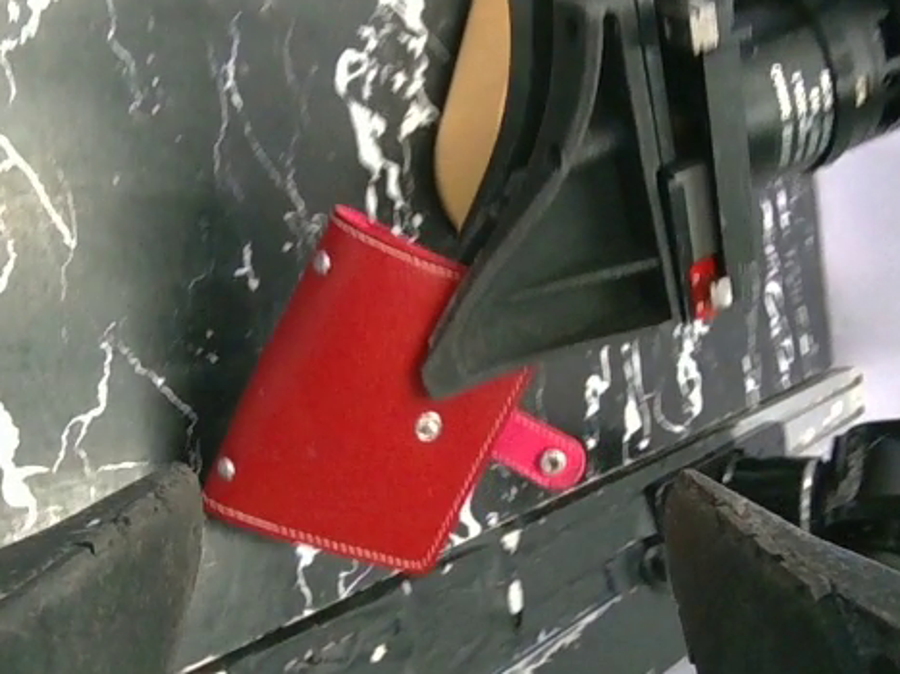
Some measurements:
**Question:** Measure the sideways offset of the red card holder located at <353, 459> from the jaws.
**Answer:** Roughly 26mm to the left for the red card holder located at <353, 459>.

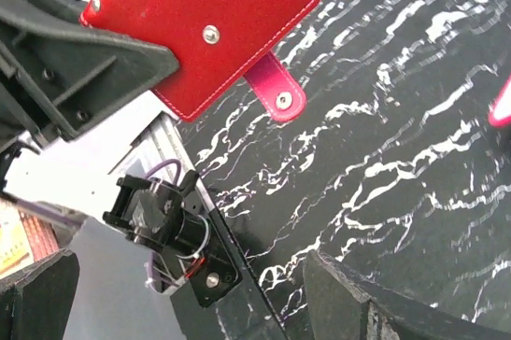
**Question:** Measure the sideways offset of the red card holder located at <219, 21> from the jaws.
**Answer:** Roughly 14mm to the right for the red card holder located at <219, 21>.

